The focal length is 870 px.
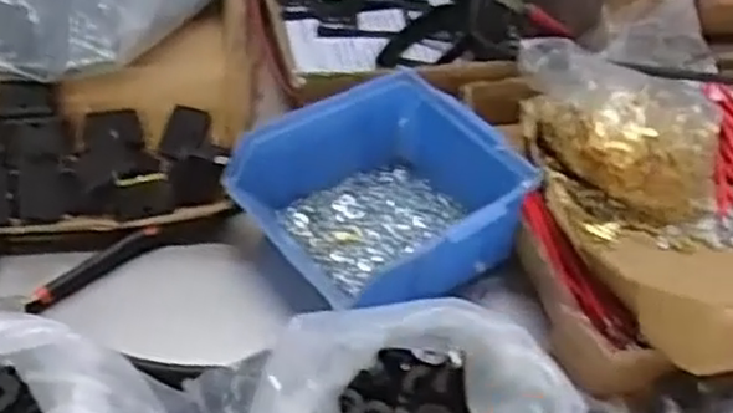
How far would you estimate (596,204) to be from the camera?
0.530 m

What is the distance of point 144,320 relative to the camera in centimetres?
50.1

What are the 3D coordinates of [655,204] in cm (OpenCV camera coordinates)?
(16.9, -0.1, 51.9)

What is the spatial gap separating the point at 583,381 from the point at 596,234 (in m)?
0.107

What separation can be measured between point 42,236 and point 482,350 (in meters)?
0.268

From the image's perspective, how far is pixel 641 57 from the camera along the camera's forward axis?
1.887 feet

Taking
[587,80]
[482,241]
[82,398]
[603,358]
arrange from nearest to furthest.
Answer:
[82,398] < [603,358] < [482,241] < [587,80]

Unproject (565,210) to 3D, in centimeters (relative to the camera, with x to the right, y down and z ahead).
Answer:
(11.8, 0.3, 52.2)

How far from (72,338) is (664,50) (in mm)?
408

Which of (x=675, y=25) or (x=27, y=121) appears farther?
(x=675, y=25)

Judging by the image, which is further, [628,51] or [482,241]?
[628,51]

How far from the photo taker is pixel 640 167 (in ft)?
1.670

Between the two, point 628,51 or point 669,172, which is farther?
point 628,51

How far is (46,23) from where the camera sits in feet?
1.615

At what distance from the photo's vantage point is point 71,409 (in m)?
0.368

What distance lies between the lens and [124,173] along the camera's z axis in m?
0.505

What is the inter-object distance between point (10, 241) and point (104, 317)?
0.235 ft

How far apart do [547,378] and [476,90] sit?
9.90 inches

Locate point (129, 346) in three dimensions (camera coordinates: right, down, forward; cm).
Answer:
(-13.6, 8.0, 49.6)

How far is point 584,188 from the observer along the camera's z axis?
21.21 inches

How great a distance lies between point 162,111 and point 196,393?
0.645 ft

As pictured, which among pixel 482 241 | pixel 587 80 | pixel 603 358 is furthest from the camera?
pixel 587 80

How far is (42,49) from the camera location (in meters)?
0.501
